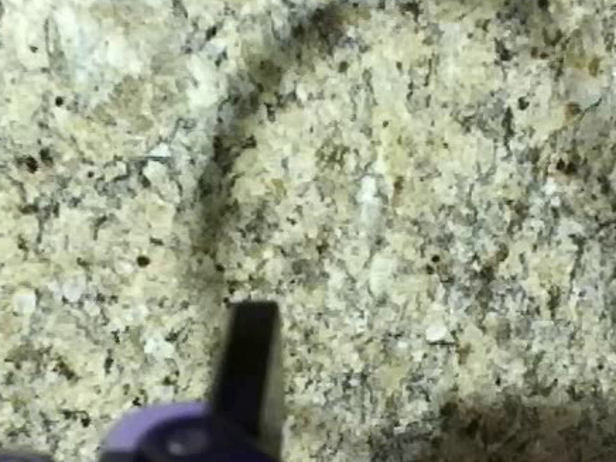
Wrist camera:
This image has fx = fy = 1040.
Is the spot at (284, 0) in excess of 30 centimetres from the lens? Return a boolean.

True

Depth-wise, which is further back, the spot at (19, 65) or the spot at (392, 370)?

The spot at (392, 370)

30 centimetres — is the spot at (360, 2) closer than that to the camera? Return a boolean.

False

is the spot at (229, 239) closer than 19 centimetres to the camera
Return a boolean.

False

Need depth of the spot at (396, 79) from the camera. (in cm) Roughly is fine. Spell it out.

Forty-two centimetres

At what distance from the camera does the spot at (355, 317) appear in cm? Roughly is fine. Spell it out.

Forty-five centimetres

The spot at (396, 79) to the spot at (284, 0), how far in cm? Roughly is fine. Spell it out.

Six centimetres

